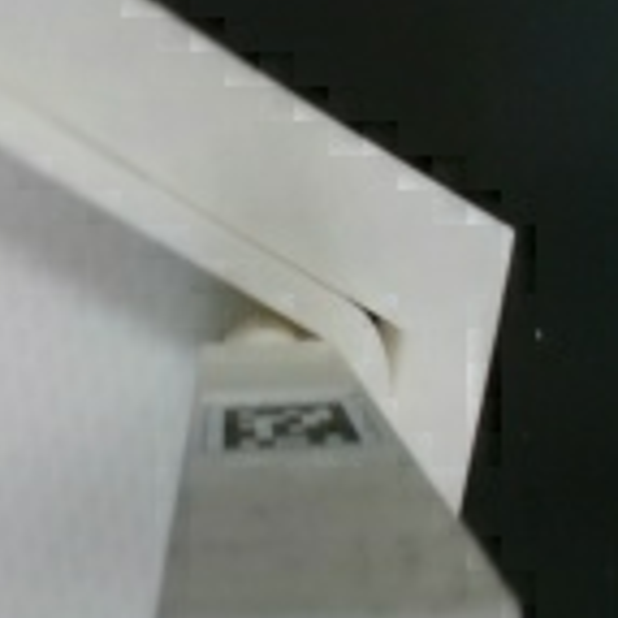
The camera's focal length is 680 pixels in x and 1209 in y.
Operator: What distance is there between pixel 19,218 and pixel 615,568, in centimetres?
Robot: 17.4 centimeters
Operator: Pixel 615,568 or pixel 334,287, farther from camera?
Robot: pixel 615,568
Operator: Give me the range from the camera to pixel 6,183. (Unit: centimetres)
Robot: 17.4 centimeters
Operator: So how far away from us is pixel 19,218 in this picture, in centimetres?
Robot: 17.5 centimeters
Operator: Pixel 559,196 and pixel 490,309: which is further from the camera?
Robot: pixel 559,196
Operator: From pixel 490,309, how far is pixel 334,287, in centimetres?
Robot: 3.7 centimeters
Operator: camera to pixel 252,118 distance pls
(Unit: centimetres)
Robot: 15.7 centimeters
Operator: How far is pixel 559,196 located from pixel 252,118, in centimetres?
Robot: 9.0 centimeters
